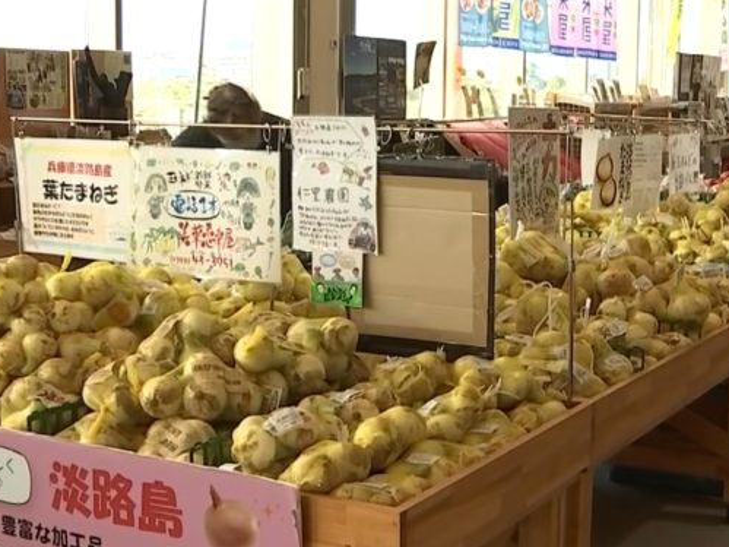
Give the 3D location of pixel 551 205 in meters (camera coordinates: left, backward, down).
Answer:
(-0.44, -2.96, -0.16)

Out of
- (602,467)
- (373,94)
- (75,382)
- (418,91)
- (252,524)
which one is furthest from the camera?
(418,91)

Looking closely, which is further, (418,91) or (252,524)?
(418,91)

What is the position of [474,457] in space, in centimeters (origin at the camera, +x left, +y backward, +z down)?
(-21, -240, 35)

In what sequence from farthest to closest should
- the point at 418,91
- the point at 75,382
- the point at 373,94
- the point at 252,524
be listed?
the point at 418,91 → the point at 373,94 → the point at 75,382 → the point at 252,524

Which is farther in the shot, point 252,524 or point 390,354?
point 390,354

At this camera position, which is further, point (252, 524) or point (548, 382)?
point (548, 382)

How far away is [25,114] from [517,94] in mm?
5571

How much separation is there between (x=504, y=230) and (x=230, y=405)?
1.61 meters

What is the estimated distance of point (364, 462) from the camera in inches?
89.1

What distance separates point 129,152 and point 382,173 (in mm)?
623

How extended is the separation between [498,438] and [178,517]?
0.64 metres

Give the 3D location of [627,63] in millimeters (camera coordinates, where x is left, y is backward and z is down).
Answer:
(-2814, -13502, -2250)

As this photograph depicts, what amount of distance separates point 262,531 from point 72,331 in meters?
0.84

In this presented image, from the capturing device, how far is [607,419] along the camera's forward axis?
288 centimetres

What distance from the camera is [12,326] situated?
9.17 ft

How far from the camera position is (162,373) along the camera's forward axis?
2.53 m

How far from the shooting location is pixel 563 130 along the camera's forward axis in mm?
2959

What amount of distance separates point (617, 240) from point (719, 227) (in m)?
1.24

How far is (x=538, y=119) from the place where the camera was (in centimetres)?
338

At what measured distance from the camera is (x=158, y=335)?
2627 mm

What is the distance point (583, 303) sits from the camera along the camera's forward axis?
349cm

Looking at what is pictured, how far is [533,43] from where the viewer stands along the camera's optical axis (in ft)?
34.3
